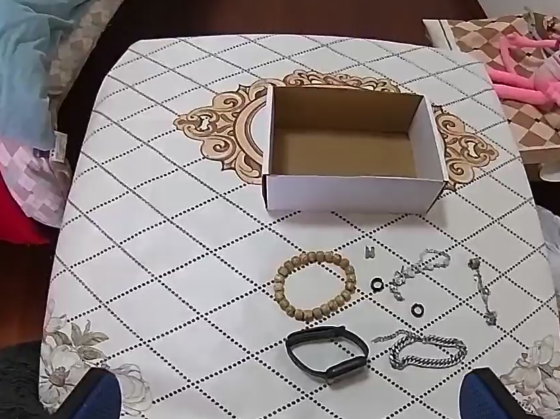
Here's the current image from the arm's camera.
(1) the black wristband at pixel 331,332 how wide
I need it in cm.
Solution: approx. 6.4 centimeters
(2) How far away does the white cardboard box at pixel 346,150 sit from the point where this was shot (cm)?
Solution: approx. 47.0 centimeters
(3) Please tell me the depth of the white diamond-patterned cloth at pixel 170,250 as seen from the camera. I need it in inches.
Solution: approx. 16.4 inches
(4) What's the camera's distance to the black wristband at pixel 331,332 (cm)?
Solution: approx. 37.7 centimeters
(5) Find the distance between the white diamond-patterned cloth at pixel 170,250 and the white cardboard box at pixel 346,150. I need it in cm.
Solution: approx. 22.9 centimeters
